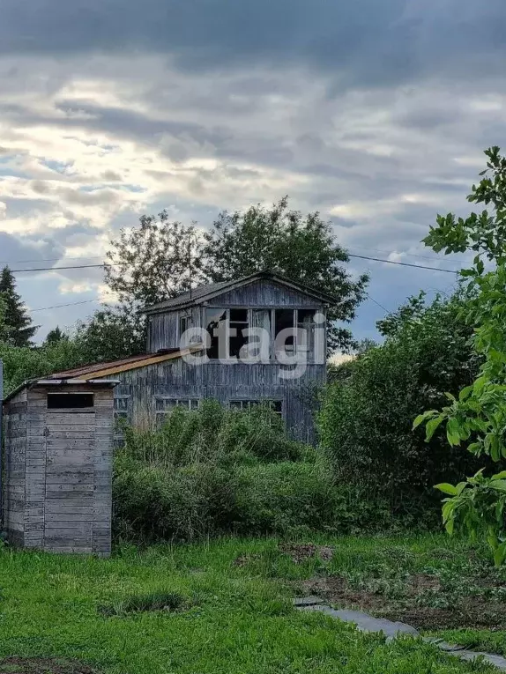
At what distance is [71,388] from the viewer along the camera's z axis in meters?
12.7

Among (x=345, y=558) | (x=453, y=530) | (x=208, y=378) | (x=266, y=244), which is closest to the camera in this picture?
(x=453, y=530)

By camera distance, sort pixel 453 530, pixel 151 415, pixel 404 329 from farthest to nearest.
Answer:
pixel 151 415
pixel 404 329
pixel 453 530

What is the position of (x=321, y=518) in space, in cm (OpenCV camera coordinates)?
(115, 305, 1480)

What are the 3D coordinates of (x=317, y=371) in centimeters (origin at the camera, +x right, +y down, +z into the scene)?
(252, 134, 3425)

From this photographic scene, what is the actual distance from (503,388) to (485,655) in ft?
12.6

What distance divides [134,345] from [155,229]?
7.37 metres

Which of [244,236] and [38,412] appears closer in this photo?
[38,412]

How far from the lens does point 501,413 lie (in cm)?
427

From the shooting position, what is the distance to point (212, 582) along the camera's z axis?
32.1 ft

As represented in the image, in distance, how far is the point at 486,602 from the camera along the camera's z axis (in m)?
9.61

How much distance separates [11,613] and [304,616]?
109 inches

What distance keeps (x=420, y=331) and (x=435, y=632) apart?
28.6ft

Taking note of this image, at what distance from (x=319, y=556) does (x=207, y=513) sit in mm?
2541

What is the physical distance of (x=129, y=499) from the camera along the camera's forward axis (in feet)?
43.8

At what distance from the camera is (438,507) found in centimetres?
1563

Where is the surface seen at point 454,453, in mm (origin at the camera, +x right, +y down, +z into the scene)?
(3587, 2072, 15702)

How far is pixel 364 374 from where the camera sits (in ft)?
53.2

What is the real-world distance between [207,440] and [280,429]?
26.5ft

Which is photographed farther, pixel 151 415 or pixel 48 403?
pixel 151 415

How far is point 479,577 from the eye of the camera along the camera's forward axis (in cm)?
1090

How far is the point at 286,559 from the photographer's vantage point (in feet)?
38.3
